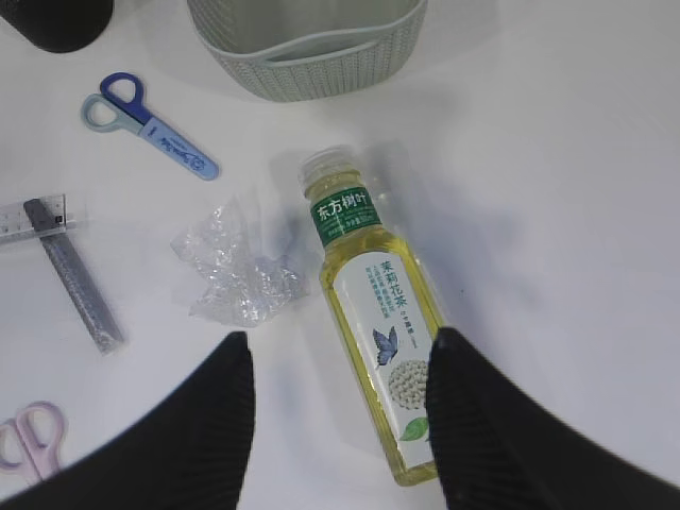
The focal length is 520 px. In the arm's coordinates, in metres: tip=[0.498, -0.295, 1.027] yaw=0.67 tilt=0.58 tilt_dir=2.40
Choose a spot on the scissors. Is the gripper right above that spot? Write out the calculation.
Scissors: pixel (133, 117)
Going straight down, the gripper lands at: (364, 324)
Error right in the picture ≈ -0.178 m
Error up in the picture ≈ 0.157 m
Picture right, in the arm's axes = (cos(yaw), sin(yaw)) = (cos(0.67), sin(0.67)) = (0.784, 0.621)
Picture up, in the arm's axes = (-sin(yaw), cos(yaw)) = (-0.621, 0.784)
Move = error right × picture right + error up × picture up = -0.178 × (0.784, 0.621) + 0.157 × (-0.621, 0.784) = (-0.237, 0.013) m
Target = tip + move = (0.498, -0.295) + (-0.237, 0.013) = (0.261, -0.282) m
Length of the move = √((-0.237)² + 0.013²) = 0.237 m
Lined up (within 0.02 m)? 0.237 ≥ 0.02, so no
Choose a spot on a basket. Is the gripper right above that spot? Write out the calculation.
Basket: pixel (289, 50)
Going straight down, the gripper lands at: (364, 324)
Error right in the picture ≈ -0.039 m
Error up in the picture ≈ 0.156 m
Picture right, in the arm's axes = (cos(yaw), sin(yaw)) = (cos(0.67), sin(0.67)) = (0.784, 0.621)
Picture up, in the arm's axes = (-sin(yaw), cos(yaw)) = (-0.621, 0.784)
Move = error right × picture right + error up × picture up = -0.039 × (0.784, 0.621) + 0.156 × (-0.621, 0.784) = (-0.127, 0.098) m
Target = tip + move = (0.498, -0.295) + (-0.127, 0.098) = (0.371, -0.197) m
Length of the move = √((-0.127)² + 0.098²) = 0.160 m
Lined up (within 0.02 m)? 0.160 ≥ 0.02, so no
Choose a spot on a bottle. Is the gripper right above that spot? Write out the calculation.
Bottle: pixel (380, 302)
Going straight down, the gripper lands at: (364, 324)
Error right in the picture ≈ 0.009 m
Error up in the picture ≈ 0.012 m
Picture right, in the arm's axes = (cos(yaw), sin(yaw)) = (cos(0.67), sin(0.67)) = (0.784, 0.621)
Picture up, in the arm's axes = (-sin(yaw), cos(yaw)) = (-0.621, 0.784)
Move = error right × picture right + error up × picture up = 0.009 × (0.784, 0.621) + 0.012 × (-0.621, 0.784) = (0.000, 0.015) m
Target = tip + move = (0.498, -0.295) + (0.000, 0.015) = (0.498, -0.280) m
Length of the move = √(0.000² + 0.015²) = 0.015 m
Lined up (within 0.02 m)? 0.015 < 0.02, so yes
